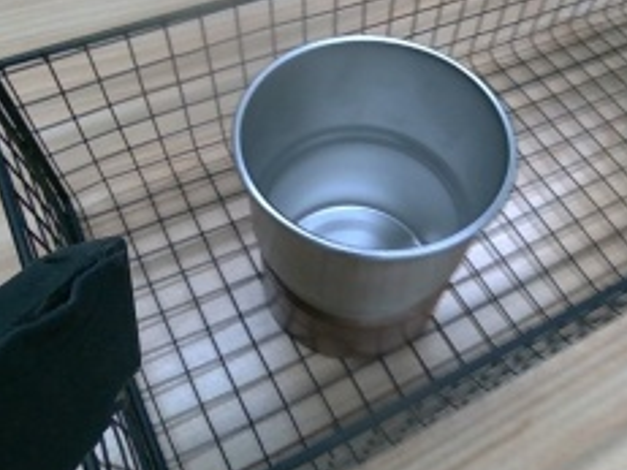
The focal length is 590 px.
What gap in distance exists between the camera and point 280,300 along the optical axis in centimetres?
20.0

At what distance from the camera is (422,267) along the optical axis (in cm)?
15.1

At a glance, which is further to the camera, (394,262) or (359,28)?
(359,28)

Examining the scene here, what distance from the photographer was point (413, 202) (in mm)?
230

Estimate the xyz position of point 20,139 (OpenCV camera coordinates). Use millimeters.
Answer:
(-101, -33, 211)

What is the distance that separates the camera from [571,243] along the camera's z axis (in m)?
0.24

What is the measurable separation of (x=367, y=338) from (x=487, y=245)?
0.07 meters

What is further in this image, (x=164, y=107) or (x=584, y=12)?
(x=584, y=12)

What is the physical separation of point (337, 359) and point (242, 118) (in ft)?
0.32

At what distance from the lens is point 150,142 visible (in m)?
0.25

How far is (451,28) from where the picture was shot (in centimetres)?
30.5

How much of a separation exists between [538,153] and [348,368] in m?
0.14

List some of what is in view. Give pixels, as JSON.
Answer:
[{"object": "wire basket", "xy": [52, 224]}]

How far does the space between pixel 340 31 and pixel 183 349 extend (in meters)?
0.18

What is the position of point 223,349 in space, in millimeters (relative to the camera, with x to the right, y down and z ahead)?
(-32, 42, 219)

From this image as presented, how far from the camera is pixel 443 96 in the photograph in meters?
0.19

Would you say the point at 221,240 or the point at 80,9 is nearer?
the point at 221,240

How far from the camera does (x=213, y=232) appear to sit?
244 millimetres
